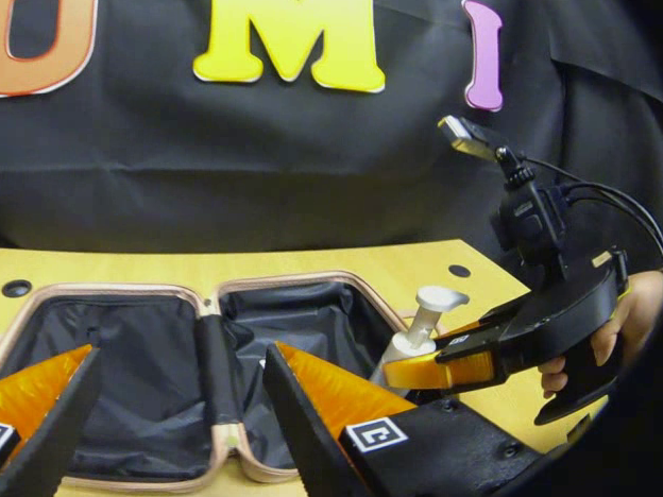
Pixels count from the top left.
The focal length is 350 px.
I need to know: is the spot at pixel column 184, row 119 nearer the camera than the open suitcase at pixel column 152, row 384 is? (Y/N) N.
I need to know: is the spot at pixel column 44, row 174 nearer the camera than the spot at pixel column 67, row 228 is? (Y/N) Y.
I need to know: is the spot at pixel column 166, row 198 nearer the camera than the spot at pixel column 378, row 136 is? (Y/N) Y.
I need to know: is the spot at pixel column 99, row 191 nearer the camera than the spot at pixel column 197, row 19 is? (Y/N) N.
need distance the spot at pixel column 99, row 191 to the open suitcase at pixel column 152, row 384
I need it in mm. 369 millimetres.
